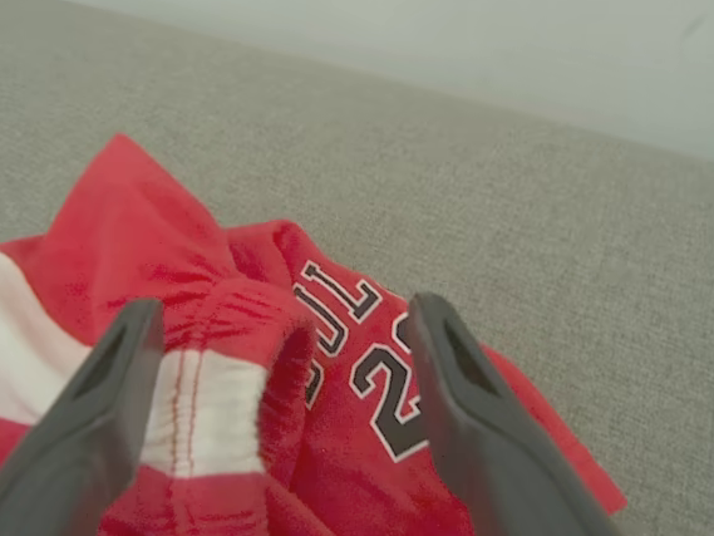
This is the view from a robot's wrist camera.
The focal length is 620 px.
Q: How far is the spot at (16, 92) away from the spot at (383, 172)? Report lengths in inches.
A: That's roughly 8.5 inches.
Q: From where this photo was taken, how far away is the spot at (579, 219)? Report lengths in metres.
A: Roughly 0.269 metres from the viewpoint.
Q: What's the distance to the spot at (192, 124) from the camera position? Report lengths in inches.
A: It's roughly 12.4 inches from the lens.
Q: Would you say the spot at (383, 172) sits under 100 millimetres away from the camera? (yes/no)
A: No
